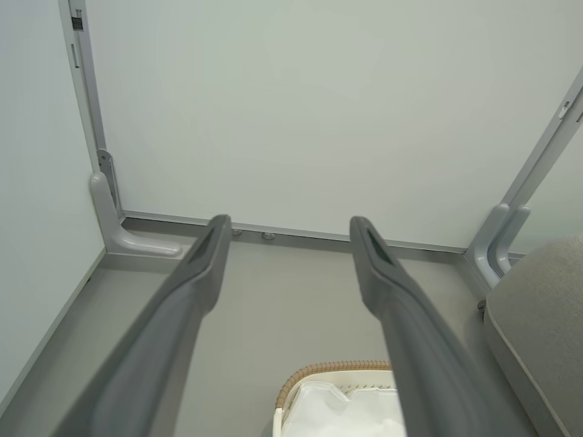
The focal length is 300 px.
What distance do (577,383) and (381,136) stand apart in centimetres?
55.8

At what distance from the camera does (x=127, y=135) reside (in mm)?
654

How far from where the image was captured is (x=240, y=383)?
539mm

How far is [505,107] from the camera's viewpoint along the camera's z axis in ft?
2.135

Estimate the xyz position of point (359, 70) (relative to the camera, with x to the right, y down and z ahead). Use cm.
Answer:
(13.6, -29.5, 60.1)

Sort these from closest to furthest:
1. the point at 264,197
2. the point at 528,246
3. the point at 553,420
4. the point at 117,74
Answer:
the point at 553,420 → the point at 117,74 → the point at 264,197 → the point at 528,246

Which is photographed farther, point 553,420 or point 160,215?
point 160,215

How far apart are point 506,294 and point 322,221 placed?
1.428 feet

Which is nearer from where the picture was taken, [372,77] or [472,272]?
[372,77]

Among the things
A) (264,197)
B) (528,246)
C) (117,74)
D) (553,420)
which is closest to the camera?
(553,420)

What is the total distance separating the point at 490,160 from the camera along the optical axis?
28.29 inches

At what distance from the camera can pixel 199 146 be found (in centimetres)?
67.6

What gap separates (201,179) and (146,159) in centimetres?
13.4

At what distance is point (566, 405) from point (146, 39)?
960 millimetres

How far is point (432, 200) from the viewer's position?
2.545 feet

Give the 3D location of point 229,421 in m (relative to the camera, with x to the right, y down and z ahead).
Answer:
(-0.105, 0.350, 0.483)

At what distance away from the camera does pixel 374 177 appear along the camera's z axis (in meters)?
0.735

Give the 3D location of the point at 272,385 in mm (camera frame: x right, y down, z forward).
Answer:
(-36, 319, 547)

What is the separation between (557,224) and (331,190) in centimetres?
67.3

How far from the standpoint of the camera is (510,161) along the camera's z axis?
2.369 feet

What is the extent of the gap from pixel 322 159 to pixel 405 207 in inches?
10.41

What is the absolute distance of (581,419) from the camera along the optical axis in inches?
16.19

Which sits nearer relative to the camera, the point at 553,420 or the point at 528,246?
the point at 553,420
